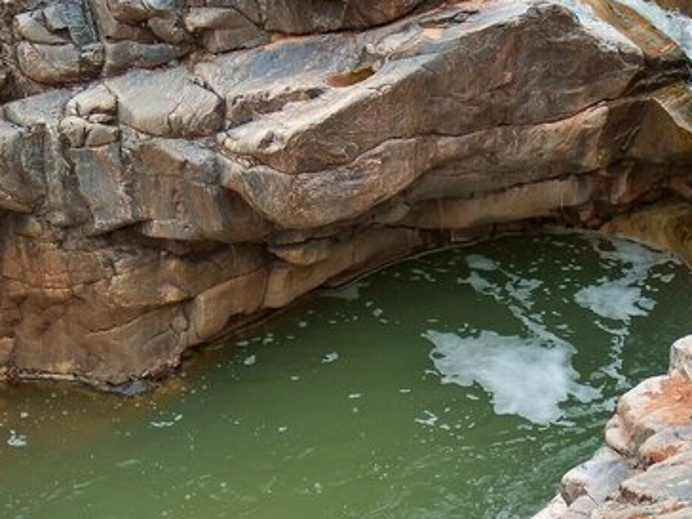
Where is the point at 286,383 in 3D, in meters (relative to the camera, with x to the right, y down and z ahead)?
(-0.66, 1.36, 15.84)

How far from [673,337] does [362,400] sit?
3513mm

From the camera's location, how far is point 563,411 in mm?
14856

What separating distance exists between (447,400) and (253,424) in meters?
2.07

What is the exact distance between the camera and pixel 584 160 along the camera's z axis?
16575mm

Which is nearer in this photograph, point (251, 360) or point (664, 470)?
point (664, 470)

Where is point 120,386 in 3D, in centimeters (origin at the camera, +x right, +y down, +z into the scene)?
(-253, 143, 1605)

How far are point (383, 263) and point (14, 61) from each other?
200 inches

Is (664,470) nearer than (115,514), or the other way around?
(664,470)

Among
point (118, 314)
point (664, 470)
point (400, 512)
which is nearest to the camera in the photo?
point (664, 470)

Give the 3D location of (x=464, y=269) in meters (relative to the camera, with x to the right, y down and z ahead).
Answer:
(1.43, 0.12, 17.46)

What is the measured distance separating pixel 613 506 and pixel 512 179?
24.4 feet

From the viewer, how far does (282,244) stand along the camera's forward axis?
16.2 m

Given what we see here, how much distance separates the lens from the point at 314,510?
1378 cm

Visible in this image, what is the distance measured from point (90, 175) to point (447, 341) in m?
4.37

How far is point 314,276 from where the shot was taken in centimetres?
1701

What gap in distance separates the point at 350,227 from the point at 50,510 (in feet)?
16.1

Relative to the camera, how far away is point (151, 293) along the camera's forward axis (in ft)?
52.5

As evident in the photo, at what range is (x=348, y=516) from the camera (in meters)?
13.6

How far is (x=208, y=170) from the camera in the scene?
49.0 ft

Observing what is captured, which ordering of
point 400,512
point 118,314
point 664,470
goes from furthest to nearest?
point 118,314
point 400,512
point 664,470

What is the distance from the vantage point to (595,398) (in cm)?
1502
